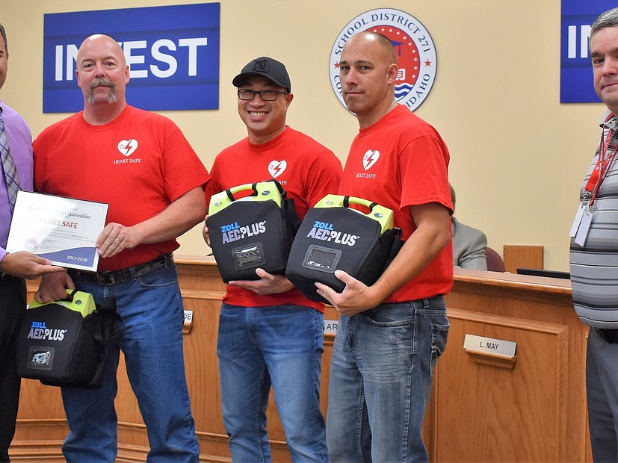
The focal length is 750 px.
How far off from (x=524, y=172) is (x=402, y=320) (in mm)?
3042

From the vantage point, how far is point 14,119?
7.56ft

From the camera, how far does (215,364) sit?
113 inches

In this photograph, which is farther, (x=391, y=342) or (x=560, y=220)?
(x=560, y=220)

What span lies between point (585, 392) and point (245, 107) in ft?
4.26

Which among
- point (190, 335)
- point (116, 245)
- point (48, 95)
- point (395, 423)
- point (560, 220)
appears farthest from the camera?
point (48, 95)

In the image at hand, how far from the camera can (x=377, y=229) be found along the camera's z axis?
1699 millimetres

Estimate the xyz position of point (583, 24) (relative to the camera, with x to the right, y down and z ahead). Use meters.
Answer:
(1.60, -1.21, 4.30)

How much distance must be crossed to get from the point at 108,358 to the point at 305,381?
602 millimetres

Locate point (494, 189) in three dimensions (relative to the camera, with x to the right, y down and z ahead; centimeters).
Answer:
(115, -26, 461)

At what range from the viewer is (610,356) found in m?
1.62

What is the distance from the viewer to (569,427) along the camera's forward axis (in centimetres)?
218

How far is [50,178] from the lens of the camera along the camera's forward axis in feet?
7.41

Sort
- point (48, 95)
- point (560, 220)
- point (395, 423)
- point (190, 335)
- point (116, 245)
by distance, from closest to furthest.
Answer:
1. point (395, 423)
2. point (116, 245)
3. point (190, 335)
4. point (560, 220)
5. point (48, 95)

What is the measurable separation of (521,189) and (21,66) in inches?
144

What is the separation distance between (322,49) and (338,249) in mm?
3431

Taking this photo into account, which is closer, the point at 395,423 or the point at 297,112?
the point at 395,423

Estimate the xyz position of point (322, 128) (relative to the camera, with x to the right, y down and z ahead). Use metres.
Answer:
(0.09, -0.69, 4.98)

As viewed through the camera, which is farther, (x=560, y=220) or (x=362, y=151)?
(x=560, y=220)

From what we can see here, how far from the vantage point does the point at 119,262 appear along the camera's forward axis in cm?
219

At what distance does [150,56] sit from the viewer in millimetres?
5175

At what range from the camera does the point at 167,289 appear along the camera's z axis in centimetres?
225

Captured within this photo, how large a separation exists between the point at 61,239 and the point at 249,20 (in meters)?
3.33
